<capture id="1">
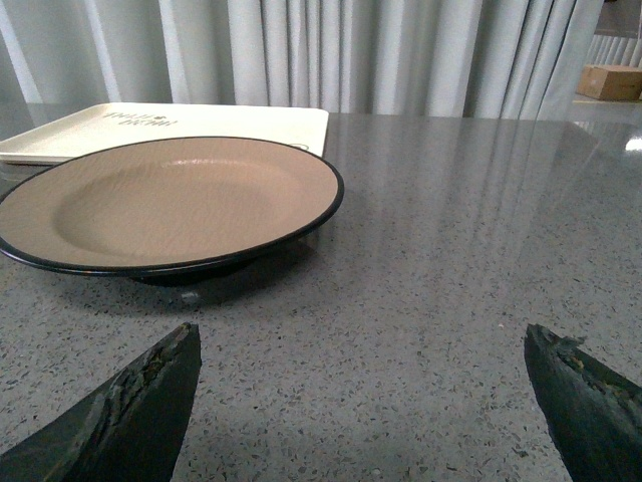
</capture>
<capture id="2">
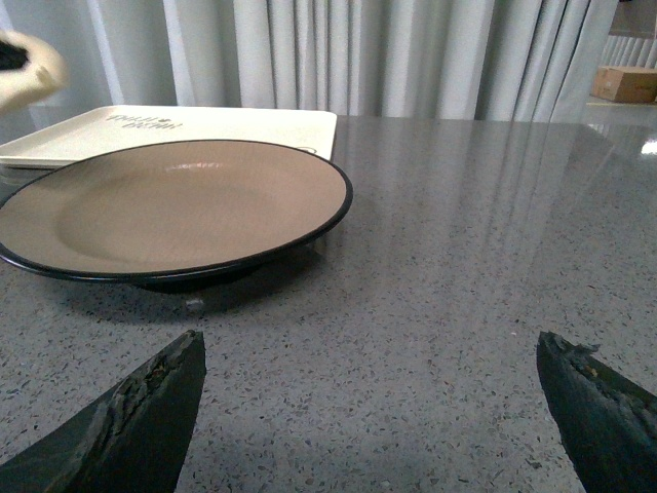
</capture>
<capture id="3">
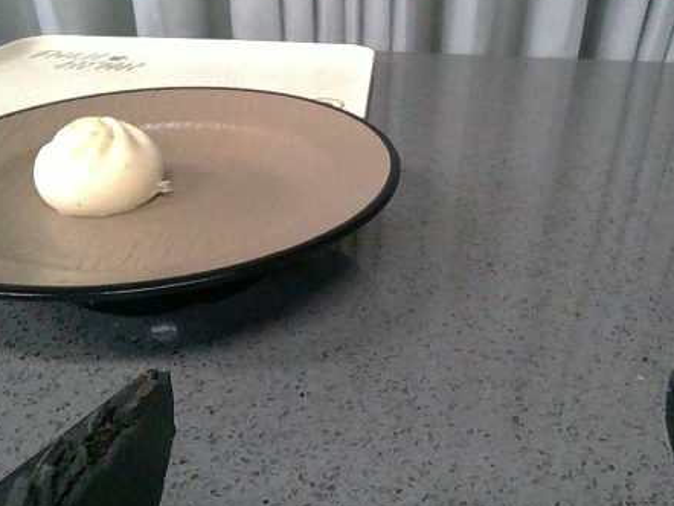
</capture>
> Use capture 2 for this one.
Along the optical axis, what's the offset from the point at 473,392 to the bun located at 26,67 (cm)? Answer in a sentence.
Subtracting the depth of the point at 473,392 from that of the bun located at 26,67 gives 8.6 cm.
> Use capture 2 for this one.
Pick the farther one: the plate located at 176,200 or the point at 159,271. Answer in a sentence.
Between the plate located at 176,200 and the point at 159,271, the more distant from the lens is the plate located at 176,200.
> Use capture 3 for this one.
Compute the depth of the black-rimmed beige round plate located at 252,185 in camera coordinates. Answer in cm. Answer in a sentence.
The black-rimmed beige round plate located at 252,185 sits 31.7 cm from the camera.
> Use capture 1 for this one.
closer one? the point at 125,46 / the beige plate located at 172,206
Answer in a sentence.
Of the two, the point at 125,46 and the beige plate located at 172,206, the one nearest the camera is the beige plate located at 172,206.
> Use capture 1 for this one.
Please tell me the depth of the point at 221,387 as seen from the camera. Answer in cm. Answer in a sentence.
The camera sees the point at 221,387 at a depth of 18.9 cm.
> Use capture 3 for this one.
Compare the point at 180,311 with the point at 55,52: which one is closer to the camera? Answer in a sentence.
Comparing the point at 180,311 and the point at 55,52, the smaller distance from the camera belongs to the point at 180,311.
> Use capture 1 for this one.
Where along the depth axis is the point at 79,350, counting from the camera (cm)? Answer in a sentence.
From the lens, the point at 79,350 is about 20.7 cm away.
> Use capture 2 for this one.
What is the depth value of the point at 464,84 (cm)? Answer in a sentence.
The camera sees the point at 464,84 at a depth of 68.0 cm.
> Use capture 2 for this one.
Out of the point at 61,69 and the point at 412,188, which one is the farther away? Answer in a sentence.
Between the point at 412,188 and the point at 61,69, the one that lies farther from the camera is the point at 412,188.
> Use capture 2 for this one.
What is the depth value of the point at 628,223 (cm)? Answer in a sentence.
Seen from the camera, the point at 628,223 lies at a depth of 36.1 cm.
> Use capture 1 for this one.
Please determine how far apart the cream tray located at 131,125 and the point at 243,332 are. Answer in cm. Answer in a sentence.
The direct distance between the cream tray located at 131,125 and the point at 243,332 works out to 51.6 cm.
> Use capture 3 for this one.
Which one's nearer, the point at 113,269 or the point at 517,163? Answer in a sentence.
When the point at 113,269 and the point at 517,163 are compared by distance to the camera, the closer is the point at 113,269.
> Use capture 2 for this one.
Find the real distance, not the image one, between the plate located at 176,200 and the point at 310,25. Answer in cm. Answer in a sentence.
Between the plate located at 176,200 and the point at 310,25, the distance is 43.0 cm.
